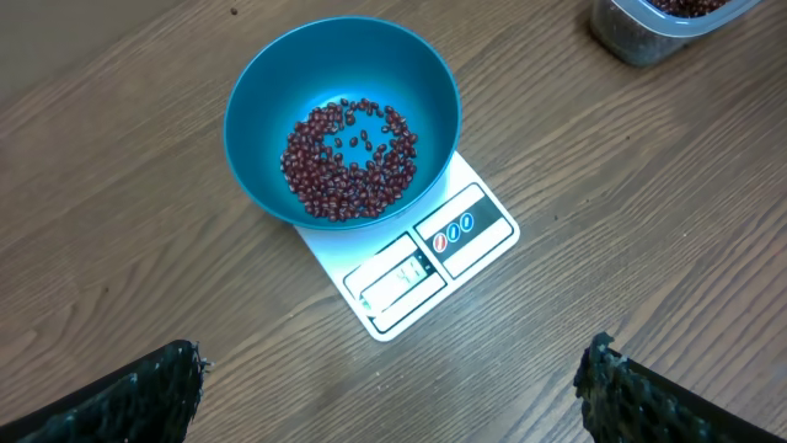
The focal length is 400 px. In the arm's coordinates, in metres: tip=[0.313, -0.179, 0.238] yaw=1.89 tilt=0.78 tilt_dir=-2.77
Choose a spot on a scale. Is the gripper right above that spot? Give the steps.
Scale: at (431, 263)
Going straight down, the gripper lands at: (410, 358)
Offset right in the picture: about 0.018 m
Offset up in the picture: about 0.075 m
Picture right, in the arm's axes = (cos(yaw), sin(yaw)) = (cos(1.89), sin(1.89)) = (-0.314, 0.949)
Picture up, in the arm's axes = (-sin(yaw), cos(yaw)) = (-0.949, -0.314)
Move = offset right * picture right + offset up * picture up = 0.018 * (-0.314, 0.949) + 0.075 * (-0.949, -0.314) = (-0.077, -0.006) m
New position = tip + move = (0.313, -0.179) + (-0.077, -0.006) = (0.236, -0.185) m
Length of the move = sqrt((-0.077)^2 + (-0.006)^2) = 0.077 m
Lined up (within 0.02 m)? 0.077 >= 0.02, so no
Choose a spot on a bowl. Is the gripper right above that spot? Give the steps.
Bowl: at (260, 112)
Going straight down, the gripper lands at: (410, 358)
Offset right in the picture: about -0.115 m
Offset up in the picture: about 0.183 m
Picture right, in the arm's axes = (cos(yaw), sin(yaw)) = (cos(1.89), sin(1.89)) = (-0.314, 0.949)
Picture up, in the arm's axes = (-sin(yaw), cos(yaw)) = (-0.949, -0.314)
Move = offset right * picture right + offset up * picture up = -0.115 * (-0.314, 0.949) + 0.183 * (-0.949, -0.314) = (-0.138, -0.167) m
New position = tip + move = (0.313, -0.179) + (-0.138, -0.167) = (0.175, -0.346) m
Length of the move = sqrt((-0.138)^2 + (-0.167)^2) = 0.217 m
Lined up (within 0.02 m)? 0.217 >= 0.02, so no
